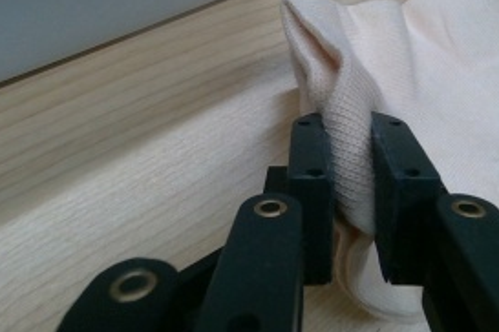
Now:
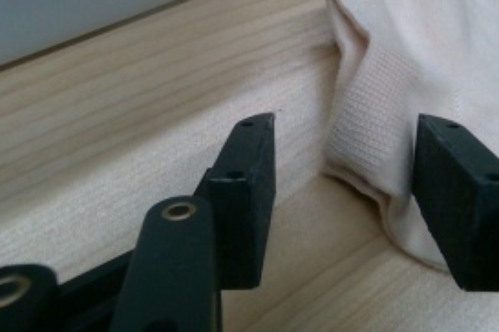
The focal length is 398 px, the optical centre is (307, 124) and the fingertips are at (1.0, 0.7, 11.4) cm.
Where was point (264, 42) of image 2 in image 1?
[278, 42]
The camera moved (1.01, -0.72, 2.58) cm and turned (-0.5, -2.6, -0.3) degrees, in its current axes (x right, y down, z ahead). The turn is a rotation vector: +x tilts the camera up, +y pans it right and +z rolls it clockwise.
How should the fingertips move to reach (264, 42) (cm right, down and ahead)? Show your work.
In image 1: (278, 42)
Lens distortion: small
With the camera's turn undone = (278, 42) rotated by (0.5, 2.6, 0.3) degrees = (297, 38)
Disparity in x = 297 - 264 = 33 px
Pixels from centre = 297 - 307 = -10 px
Depth = (focal length * move right - pixels from centre * move ahead) / disparity = (398 * 1.01 - (-10) * 2.58) / 33 = (401.98 - (-25.8)) / 33 = 427.78 / 33 = 13.0 cm
Right of the camera = (x - centre x) * depth / focal length = (264 - 307) * 13.0 / 398 = -1.4 cm
Down from the camera = (y - centre y) * depth / focal length = (42 - 124) * 13.0 / 398 = -2.7 cm
Offset = (right, down, depth) - fingertips = (-1.4, -2.7, 13.0) - (1.0, 0.7, 11.4) = (-2.4, -3.4, 1.6) cm
If I closed now, would that point be between the fingertips? no
